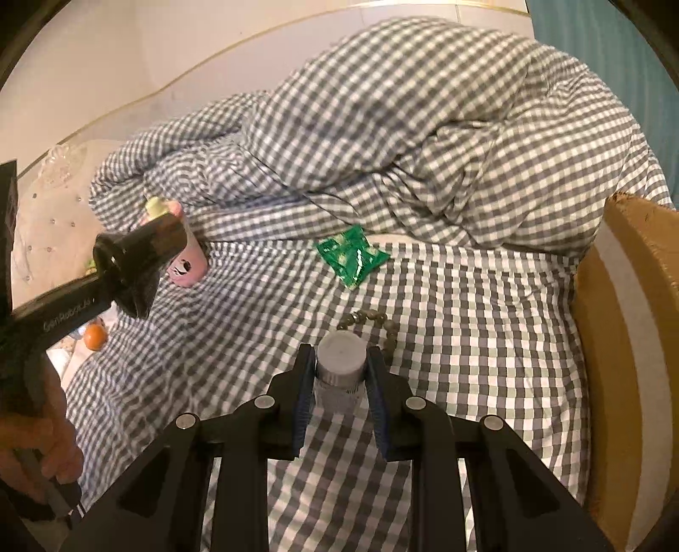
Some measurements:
Query: From the camera, how far is the point at (177, 344)? A rough figure will do.
Result: ~12 inches
Query: From the camera, how far is the point at (528, 335)? A rough figure will do.
Result: ~8 inches
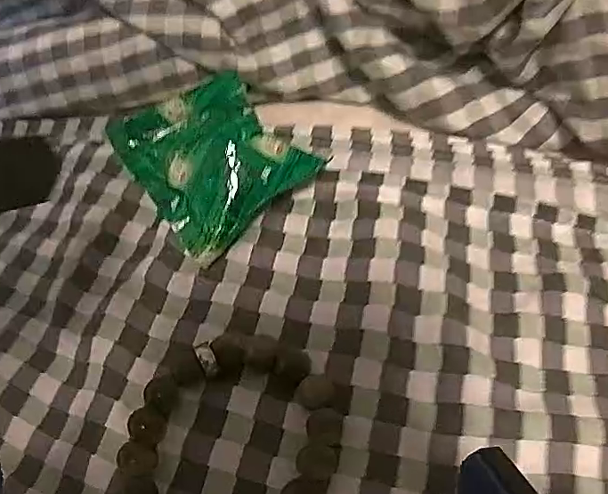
Query: From the camera, how far is the point at (284, 136)? A rough figure will do.
Result: ~10 inches
Query: From the camera, how far is the point at (73, 352)? A rough figure will do.
Result: ~7 inches
